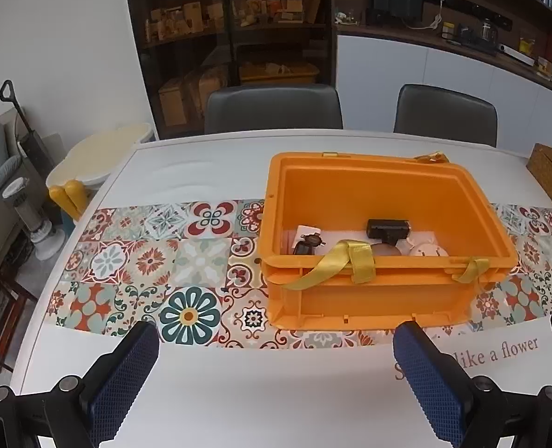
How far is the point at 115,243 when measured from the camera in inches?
19.11

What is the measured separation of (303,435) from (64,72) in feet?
6.720

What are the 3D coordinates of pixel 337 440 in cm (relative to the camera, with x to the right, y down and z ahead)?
(7.0, 24.0, 24.7)

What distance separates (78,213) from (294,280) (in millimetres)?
1422

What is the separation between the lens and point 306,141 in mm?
708

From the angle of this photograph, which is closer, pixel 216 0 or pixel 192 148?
pixel 192 148

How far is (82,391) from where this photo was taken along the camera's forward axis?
58mm

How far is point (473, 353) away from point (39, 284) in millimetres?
2017

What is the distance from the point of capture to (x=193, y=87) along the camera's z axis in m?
1.255

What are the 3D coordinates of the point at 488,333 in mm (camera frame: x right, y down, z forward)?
(318, 157, 315)

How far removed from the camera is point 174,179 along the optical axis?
2.027ft

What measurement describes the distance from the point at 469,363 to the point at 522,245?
0.317 m

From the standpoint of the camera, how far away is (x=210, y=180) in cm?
60.5

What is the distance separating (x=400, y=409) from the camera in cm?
26.4

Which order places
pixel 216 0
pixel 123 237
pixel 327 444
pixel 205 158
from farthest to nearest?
pixel 216 0
pixel 205 158
pixel 123 237
pixel 327 444

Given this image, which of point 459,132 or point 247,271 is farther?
point 459,132

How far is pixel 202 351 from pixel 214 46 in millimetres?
1400

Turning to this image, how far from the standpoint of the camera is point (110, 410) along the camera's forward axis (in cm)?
6.2

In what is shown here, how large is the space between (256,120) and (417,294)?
0.629 metres

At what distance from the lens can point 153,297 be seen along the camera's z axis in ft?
1.302

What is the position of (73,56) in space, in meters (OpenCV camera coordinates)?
(-1.207, -1.036, 1.176)

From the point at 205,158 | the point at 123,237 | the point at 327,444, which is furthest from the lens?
the point at 205,158

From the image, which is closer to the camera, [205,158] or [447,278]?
[447,278]
